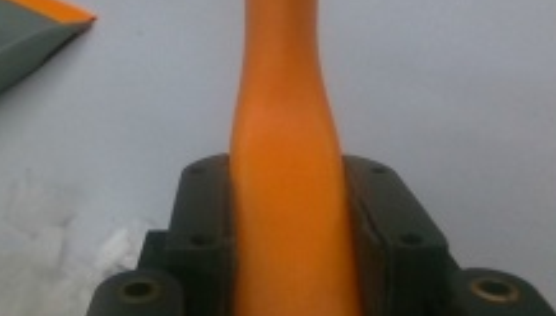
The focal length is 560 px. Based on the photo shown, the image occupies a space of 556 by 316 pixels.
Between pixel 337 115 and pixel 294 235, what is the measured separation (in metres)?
0.15

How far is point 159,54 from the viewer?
0.26 m

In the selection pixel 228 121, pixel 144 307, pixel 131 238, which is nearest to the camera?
pixel 144 307

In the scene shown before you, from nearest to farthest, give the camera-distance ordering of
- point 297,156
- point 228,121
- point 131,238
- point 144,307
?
point 144,307 → point 297,156 → point 131,238 → point 228,121

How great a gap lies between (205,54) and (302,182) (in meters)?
0.18

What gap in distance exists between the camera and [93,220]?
21.3cm

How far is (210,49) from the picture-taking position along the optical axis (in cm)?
26.1

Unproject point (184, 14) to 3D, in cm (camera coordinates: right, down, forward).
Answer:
(-4.7, -7.3, 27.8)

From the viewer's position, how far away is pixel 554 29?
0.24 m

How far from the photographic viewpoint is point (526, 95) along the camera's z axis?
221 millimetres

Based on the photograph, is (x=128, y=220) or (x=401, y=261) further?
(x=128, y=220)

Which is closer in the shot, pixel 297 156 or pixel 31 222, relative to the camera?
pixel 297 156

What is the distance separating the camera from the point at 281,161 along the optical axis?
0.09 m

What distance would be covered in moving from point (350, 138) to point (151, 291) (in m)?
0.16

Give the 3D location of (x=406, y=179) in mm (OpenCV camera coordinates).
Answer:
(47, 8, 207)

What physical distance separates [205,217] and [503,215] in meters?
0.14

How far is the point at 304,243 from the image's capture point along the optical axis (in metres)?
0.09

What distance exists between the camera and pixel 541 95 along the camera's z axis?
0.723 feet

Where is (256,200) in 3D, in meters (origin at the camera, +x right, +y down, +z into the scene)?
(-0.004, 0.007, 0.089)

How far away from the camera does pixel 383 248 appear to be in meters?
0.08

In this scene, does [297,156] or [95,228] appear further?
[95,228]

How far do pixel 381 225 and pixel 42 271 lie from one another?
161 millimetres
